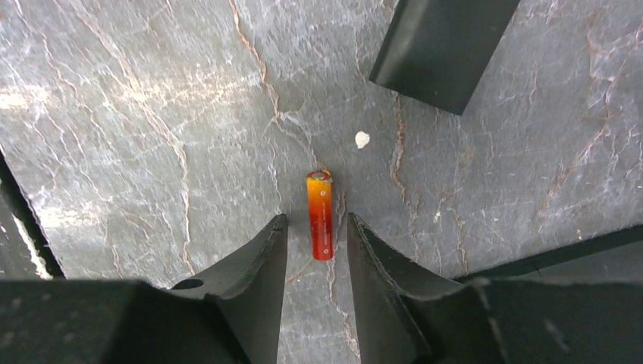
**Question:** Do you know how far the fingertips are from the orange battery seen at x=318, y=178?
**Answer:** 2.2 centimetres.

